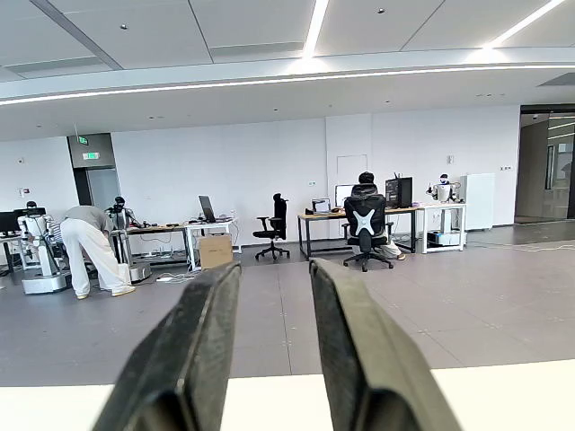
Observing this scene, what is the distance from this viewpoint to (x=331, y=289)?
7.3cm

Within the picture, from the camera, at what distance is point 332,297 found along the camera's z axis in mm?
71

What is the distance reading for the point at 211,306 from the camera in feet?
0.224

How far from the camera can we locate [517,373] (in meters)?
0.351

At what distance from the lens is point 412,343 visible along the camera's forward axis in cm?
6.1

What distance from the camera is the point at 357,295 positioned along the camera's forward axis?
70mm

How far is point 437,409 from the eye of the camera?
0.153ft

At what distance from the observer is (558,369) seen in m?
0.348

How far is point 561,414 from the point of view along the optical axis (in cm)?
28.8
